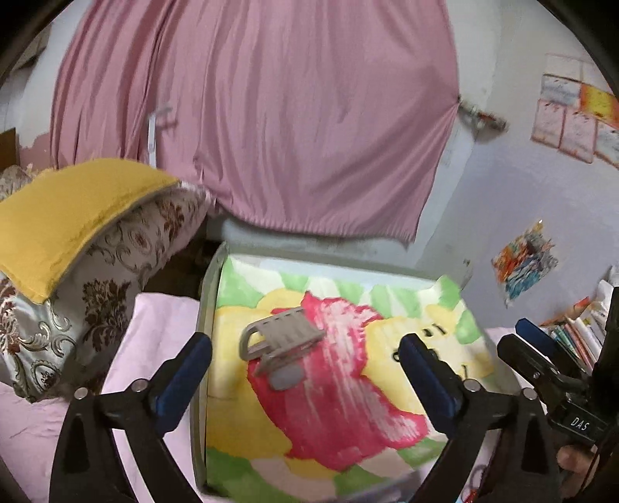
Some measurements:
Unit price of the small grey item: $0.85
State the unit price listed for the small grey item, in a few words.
$0.85 per unit
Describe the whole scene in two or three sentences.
A dark gripper reaches toward a shallow tray with a colourful picture on its surface, where a small grey slatted object rests. Behind it a pink curtain hangs over the wall, with cushions on the left. On the right are books and papers stuck to a pale wall.
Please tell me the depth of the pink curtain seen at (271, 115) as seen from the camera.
Approximately 95.2 cm
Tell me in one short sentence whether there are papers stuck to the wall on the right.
Yes, several papers are stuck to the wall on the right.
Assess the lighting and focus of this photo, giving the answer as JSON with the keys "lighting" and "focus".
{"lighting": "indoor, moderately bright", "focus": "slightly soft"}
